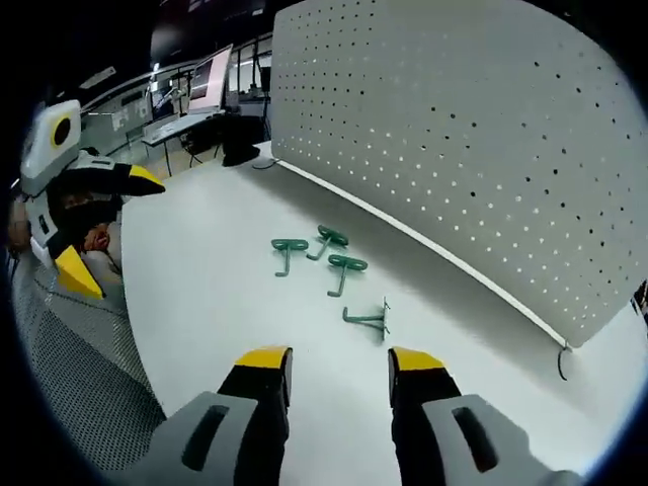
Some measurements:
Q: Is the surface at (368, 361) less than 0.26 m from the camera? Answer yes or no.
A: Yes.
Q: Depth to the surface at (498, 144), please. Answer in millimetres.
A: 156 mm.
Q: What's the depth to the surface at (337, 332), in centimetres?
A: 19.0 cm.
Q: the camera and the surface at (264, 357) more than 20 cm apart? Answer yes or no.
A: No.
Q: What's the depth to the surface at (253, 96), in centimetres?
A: 226.6 cm.
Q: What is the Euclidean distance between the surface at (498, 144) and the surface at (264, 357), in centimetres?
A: 26.7 cm.
